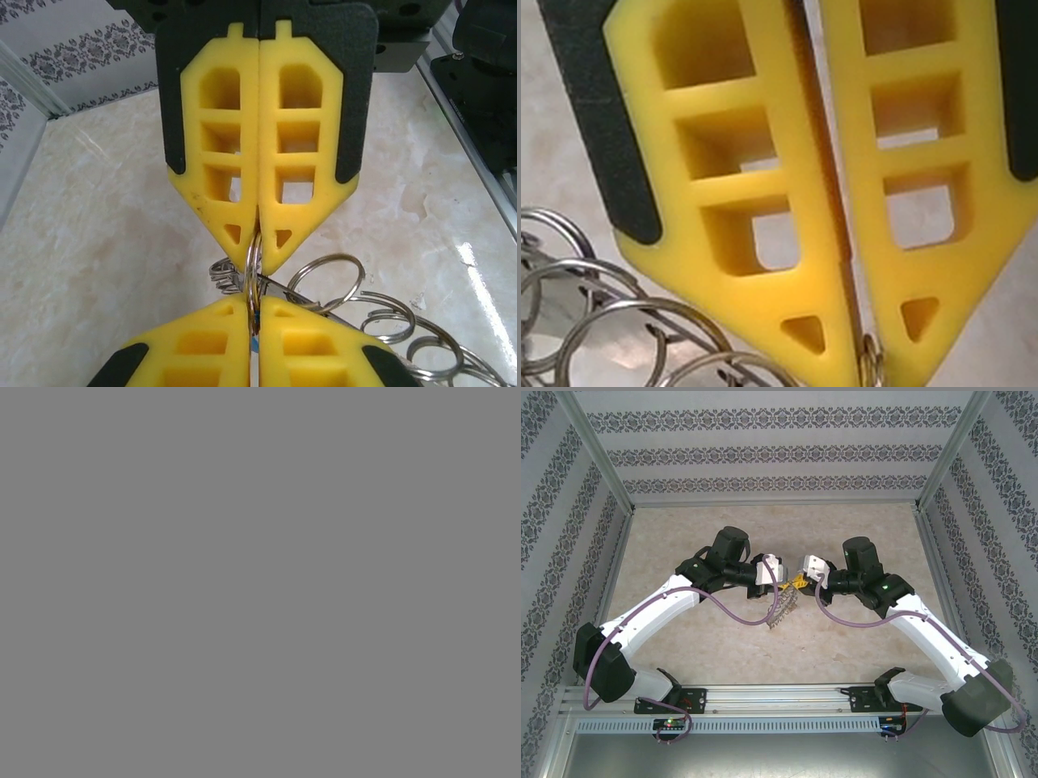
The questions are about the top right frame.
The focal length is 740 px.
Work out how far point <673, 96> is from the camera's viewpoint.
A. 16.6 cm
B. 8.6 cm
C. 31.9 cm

B. 8.6 cm

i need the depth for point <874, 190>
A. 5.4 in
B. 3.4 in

B. 3.4 in

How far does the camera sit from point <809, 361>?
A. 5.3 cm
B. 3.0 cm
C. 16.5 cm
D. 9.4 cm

D. 9.4 cm

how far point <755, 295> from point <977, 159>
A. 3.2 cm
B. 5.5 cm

A. 3.2 cm

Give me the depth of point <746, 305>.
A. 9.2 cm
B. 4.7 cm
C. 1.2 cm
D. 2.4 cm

A. 9.2 cm

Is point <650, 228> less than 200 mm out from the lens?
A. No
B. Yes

B. Yes

